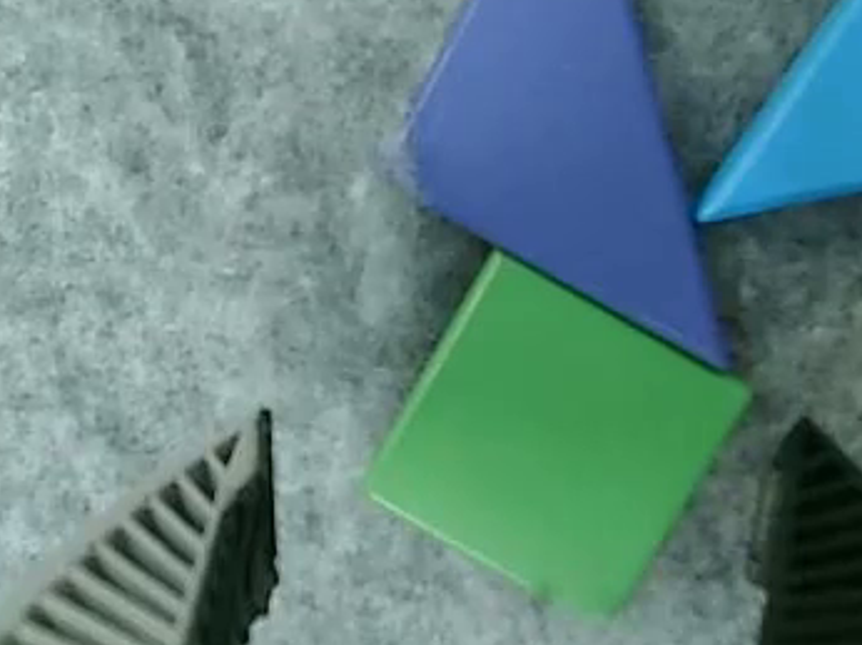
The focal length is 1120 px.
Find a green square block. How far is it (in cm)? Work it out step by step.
Position in the image: (556, 437)
Endpoints: (426, 367), (682, 511)
Size in the image = √((682 − 426)² + (511 − 367)²) = 294 px
Real size ≈ 3.5 cm
Distance from the camera = focal length × real size / size in the image = 1120 × 3.5 / 294 = 13.3 cm
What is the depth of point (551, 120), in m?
0.130
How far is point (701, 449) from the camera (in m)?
0.134
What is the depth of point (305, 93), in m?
0.142
